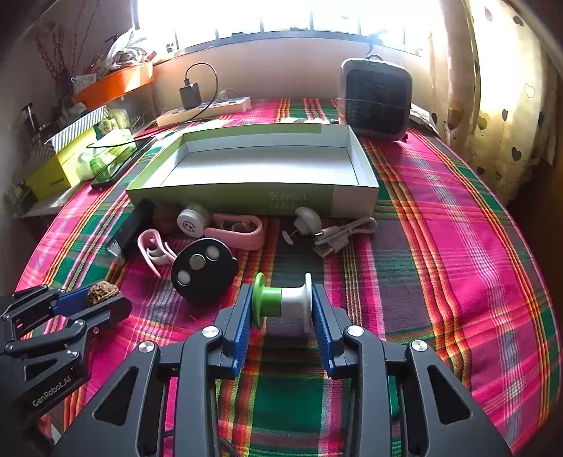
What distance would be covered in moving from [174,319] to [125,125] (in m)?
0.64

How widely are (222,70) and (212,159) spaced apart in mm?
455

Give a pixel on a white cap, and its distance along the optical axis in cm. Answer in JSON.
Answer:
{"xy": [194, 220], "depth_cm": 16.2}

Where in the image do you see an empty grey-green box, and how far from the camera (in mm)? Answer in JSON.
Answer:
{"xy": [253, 192], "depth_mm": 169}

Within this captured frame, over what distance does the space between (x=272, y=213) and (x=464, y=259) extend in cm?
18.3

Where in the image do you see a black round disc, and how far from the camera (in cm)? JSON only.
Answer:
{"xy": [204, 271], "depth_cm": 13.4}

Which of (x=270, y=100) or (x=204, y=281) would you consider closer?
(x=204, y=281)

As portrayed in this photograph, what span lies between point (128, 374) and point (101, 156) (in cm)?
44.5

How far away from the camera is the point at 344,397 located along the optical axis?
91mm

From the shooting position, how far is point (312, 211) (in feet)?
0.52

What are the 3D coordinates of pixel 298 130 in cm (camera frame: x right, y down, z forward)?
(2.4, -14.0, 26.2)

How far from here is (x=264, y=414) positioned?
0.287 ft

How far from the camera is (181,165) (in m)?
0.27

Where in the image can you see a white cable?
[343, 232]

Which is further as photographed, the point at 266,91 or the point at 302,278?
the point at 266,91

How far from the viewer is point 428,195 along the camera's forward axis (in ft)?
0.67

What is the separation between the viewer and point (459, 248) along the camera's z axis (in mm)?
151

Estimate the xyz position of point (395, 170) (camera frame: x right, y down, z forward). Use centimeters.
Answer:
(14.7, -8.4, 23.9)

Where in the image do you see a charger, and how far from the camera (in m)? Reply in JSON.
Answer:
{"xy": [189, 96], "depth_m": 0.432}

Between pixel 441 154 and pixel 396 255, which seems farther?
pixel 441 154

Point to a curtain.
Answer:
(500,105)

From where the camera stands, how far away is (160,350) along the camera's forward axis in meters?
0.07

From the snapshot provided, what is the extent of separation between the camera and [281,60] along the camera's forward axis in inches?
18.28
